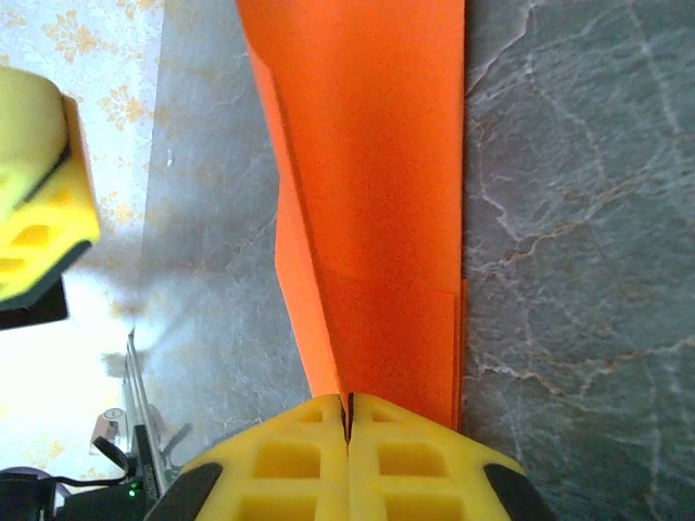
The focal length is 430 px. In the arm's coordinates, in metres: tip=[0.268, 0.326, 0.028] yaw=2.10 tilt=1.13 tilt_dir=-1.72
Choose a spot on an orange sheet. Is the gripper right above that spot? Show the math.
Orange sheet: at (361, 78)
Going straight down, the gripper lands at: (398, 410)
Gap right in the picture ≈ 0.005 m, after correcting for the viewing angle (in raw pixels, the point is left of the landing spot)
Gap up in the picture ≈ 0.077 m
Picture right, in the arm's axes = (cos(yaw), sin(yaw)) = (cos(2.10), sin(2.10)) = (-0.505, 0.863)
Picture up, in the arm's axes = (-sin(yaw), cos(yaw)) = (-0.863, -0.505)
Move = gap right · picture right + gap up · picture up = 0.005 · (-0.505, 0.863) + 0.077 · (-0.863, -0.505) = (-0.069, -0.035) m
Goal = tip + move = (0.268, 0.326) + (-0.069, -0.035) = (0.199, 0.291) m
Distance to move = √((-0.069)² + (-0.035)²) = 0.077 m
Lined up (within 0.02 m)? 0.077 ≥ 0.02, so no
